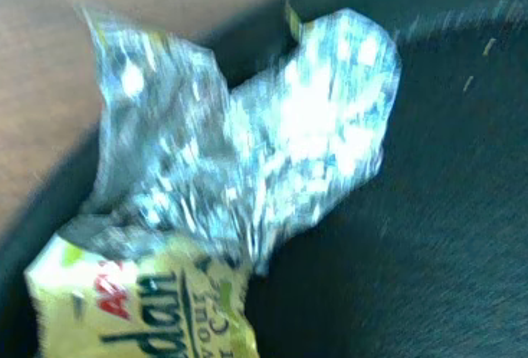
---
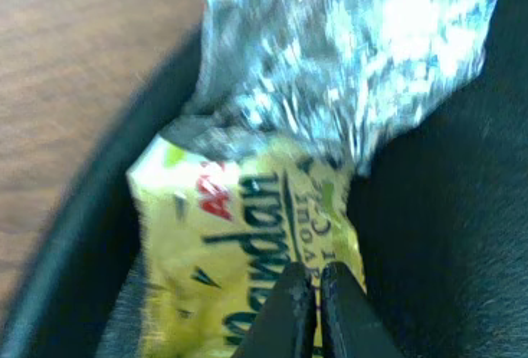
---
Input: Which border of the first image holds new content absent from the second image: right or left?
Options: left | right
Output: right
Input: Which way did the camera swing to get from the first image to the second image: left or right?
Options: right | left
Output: left
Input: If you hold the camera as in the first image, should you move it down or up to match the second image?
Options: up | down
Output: down
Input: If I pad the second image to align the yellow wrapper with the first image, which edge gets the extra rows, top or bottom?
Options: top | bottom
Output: top
